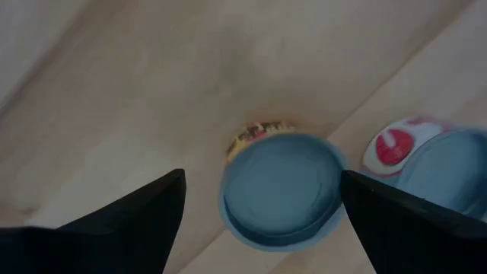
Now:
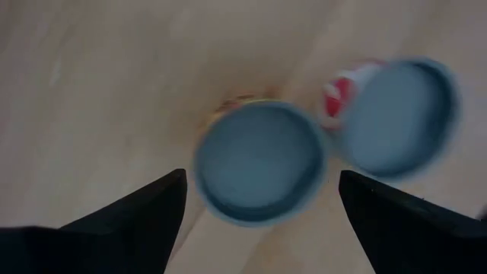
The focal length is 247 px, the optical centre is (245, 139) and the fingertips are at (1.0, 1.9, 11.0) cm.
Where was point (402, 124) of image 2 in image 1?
[446, 185]
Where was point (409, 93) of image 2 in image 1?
[460, 158]
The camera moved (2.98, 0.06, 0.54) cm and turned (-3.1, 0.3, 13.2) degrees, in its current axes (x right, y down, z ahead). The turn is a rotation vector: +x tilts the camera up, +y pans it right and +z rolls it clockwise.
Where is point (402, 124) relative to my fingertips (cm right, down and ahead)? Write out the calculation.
Match in image 1: (446, 185)
Lens distortion: small
Corrected for the turn = (446, 185) rotated by (3.1, -0.3, -13.2) degrees = (447, 125)
Parallax in x = 447 - 402 = 45 px
Pixels from centre = 447 - 245 = 202 px
Depth = (focal length · move right - pixels from centre · move ahead) / parallax = (247 · 2.98 - 202 · 0.54) / 45 = (736.06 - 109.08) / 45 = 626.98 / 45 = 13.9 cm
Right of the camera = (x - centre x) · depth / focal length = (402 - 245) · 13.9 / 247 = 8.8 cm
Down from the camera = (y - centre y) · depth / focal length = (124 - 139) · 13.9 / 247 = -0.8 cm
Offset = (right, down, depth) - fingertips = (8.8, -0.8, 13.9) - (1.0, 1.9, 11.0) = (7.8, -2.7, 2.9) cm
Would closing now pinch that exact spot? no
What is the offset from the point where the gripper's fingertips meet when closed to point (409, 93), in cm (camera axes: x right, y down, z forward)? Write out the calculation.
Match in image 1: (460, 158)
Lens distortion: small
Corrected for the turn = (460, 158) rotated by (3.1, -0.3, -13.2) degrees = (455, 95)
Parallax in x = 455 - 409 = 46 px
Pixels from centre = 455 - 245 = 210 px
Depth = (focal length · move right - pixels from centre · move ahead) / parallax = (247 · 2.98 - 210 · 0.54) / 46 = (736.06 - 113.4) / 46 = 622.66 / 46 = 13.5 cm
Right of the camera ≈ 9.1 cm
Down from the camera ≈ -2.6 cm
Offset = (right, down, depth) - fingertips = (9.1, -2.6, 13.5) - (1.0, 1.9, 11.0) = (8.1, -4.5, 2.5) cm
Would closing now pinch that exact spot? no
